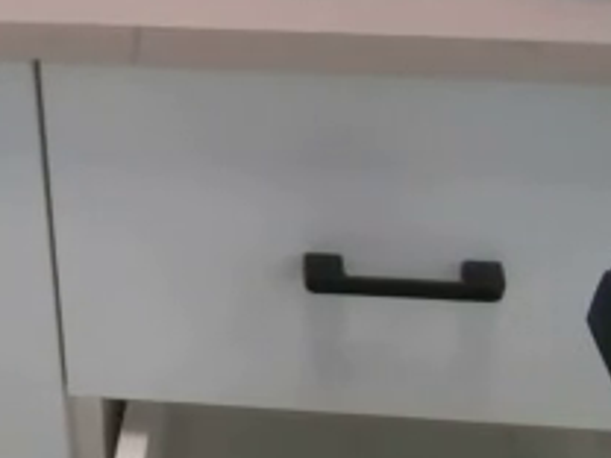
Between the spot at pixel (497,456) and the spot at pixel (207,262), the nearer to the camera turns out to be the spot at pixel (207,262).
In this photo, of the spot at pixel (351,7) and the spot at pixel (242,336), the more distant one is the spot at pixel (242,336).
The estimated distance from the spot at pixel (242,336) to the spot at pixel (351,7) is 19 centimetres.
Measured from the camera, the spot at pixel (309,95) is 48 centimetres away.
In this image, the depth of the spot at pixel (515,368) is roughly 57 centimetres.
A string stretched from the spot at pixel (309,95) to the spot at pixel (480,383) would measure 20 centimetres.
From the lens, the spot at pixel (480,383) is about 57 centimetres away.
